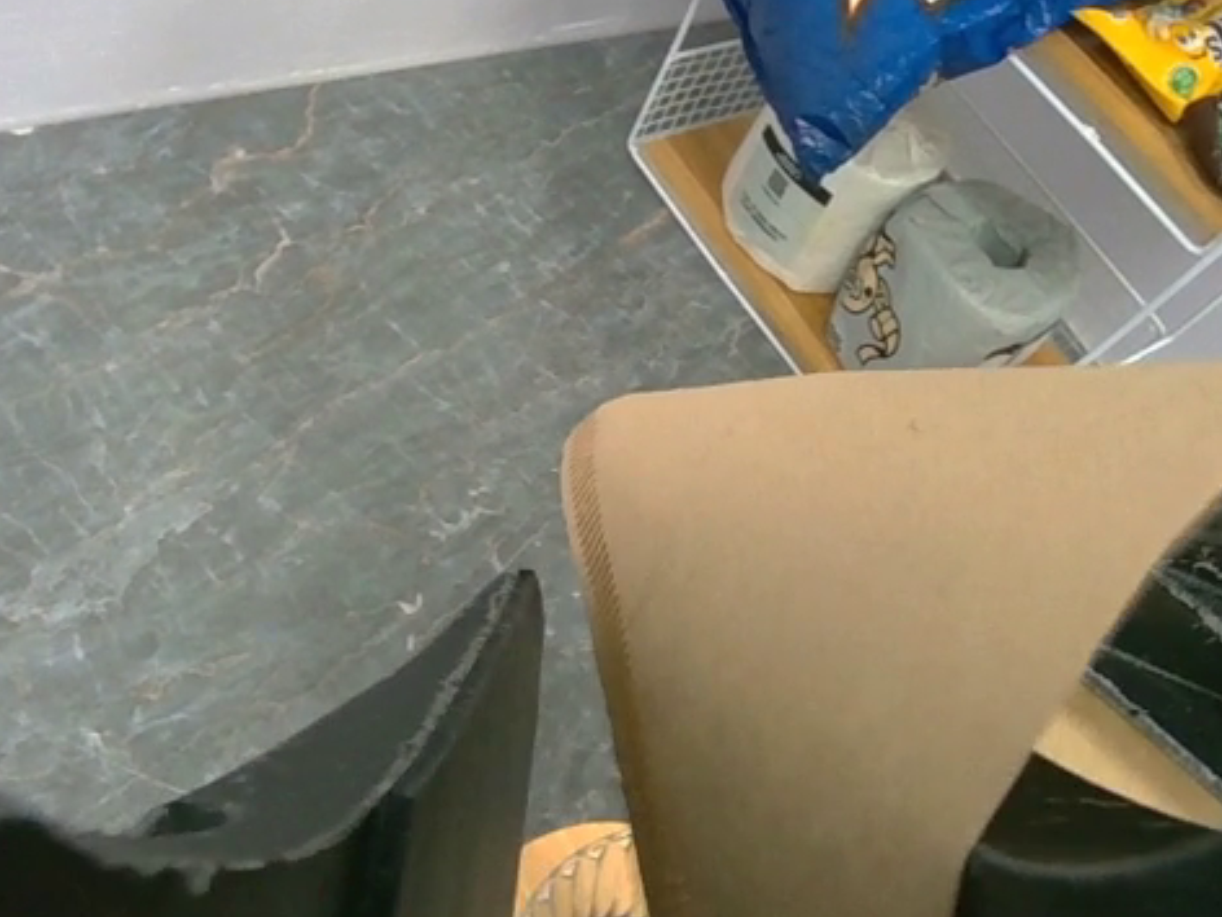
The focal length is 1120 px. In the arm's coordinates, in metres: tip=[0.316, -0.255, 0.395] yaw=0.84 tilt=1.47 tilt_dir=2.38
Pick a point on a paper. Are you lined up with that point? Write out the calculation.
Paper: pixel (873, 540)
Where the gripper would land, going straight down: (654, 598)
Gap right in the image ≈ 0.005 m
Gap up in the image ≈ -0.017 m, ignoring height (the point only appears above the landing spot because of the viewpoint)
Image right, in the arm's axes = (cos(yaw), sin(yaw)) = (cos(0.84), sin(0.84)) = (0.667, 0.745)
Image up, in the arm's axes = (-sin(yaw), cos(yaw)) = (-0.745, 0.667)
Move = gap right × image right + gap up × image up = 0.005 × (0.667, 0.745) + (-0.017) × (-0.745, 0.667) = (0.016, -0.008) m
Goal = tip + move = (0.316, -0.255) + (0.016, -0.008) = (0.332, -0.263) m
Distance to move = √(0.016² + (-0.008)²) = 0.018 m
Lined up (within 0.02 m)? 0.018 < 0.02, so yes
